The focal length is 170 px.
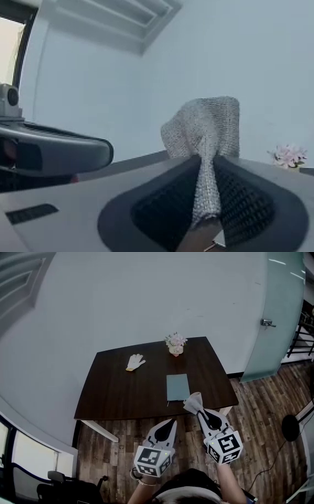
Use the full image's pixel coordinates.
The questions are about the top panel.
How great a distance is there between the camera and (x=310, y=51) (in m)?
0.66

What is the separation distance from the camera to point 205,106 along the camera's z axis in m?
0.14

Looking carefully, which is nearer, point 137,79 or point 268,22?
point 268,22

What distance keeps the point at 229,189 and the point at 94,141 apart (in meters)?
0.11

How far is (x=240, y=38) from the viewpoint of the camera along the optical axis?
0.98 meters

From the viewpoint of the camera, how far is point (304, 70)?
704mm

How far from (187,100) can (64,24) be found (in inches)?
48.64

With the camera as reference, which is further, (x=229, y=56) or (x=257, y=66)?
(x=229, y=56)

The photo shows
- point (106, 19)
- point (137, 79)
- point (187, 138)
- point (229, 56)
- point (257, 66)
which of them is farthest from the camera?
point (137, 79)

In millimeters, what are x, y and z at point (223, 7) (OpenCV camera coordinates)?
(504, -953, 1051)

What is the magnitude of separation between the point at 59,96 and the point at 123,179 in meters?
1.48

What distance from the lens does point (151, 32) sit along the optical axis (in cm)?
168.9

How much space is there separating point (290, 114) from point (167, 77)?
1.07 m

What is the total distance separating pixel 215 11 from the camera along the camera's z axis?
1.11m

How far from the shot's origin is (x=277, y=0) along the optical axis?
73.3cm

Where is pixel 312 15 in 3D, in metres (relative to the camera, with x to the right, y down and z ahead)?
(0.958, -0.639, 0.591)

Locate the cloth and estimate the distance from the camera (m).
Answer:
(205,133), 0.124 m

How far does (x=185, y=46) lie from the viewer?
1.36m
